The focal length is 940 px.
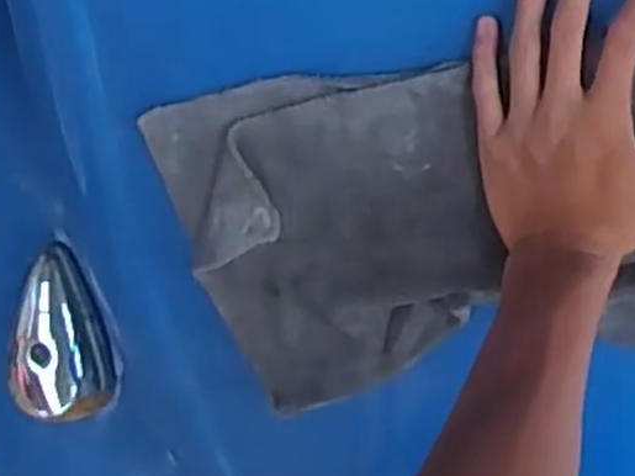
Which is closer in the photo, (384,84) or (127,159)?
(384,84)

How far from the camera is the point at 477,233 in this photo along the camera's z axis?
0.515 metres

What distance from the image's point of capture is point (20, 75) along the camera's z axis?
0.649 m

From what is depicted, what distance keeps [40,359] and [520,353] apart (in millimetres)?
435

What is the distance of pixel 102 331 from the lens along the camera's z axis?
749mm

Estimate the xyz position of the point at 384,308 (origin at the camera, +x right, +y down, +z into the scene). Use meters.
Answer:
(0.040, 0.042, 0.560)

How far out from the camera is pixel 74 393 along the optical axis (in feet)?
2.465

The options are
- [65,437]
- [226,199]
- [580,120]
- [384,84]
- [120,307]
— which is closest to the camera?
[580,120]

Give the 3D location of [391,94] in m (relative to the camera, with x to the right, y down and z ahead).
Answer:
(0.041, -0.079, 0.511)

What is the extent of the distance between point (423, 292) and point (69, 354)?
1.073 ft

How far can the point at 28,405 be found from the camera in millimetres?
758

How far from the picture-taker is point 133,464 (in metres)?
0.850

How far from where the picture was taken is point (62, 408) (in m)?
0.750

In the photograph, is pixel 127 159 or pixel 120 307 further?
pixel 120 307

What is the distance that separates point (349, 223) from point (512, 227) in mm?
99

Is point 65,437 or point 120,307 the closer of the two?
point 120,307

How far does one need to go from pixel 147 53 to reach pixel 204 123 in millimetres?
61

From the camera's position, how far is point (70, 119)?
0.604 meters

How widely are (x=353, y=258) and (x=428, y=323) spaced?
0.198 feet

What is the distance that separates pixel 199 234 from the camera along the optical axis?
0.587 metres

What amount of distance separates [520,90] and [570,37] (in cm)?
3.6

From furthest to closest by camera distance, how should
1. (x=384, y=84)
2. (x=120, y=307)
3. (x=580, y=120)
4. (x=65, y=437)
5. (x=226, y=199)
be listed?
(x=65, y=437), (x=120, y=307), (x=226, y=199), (x=384, y=84), (x=580, y=120)

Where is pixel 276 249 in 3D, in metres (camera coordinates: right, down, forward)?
(-0.024, 0.007, 0.571)
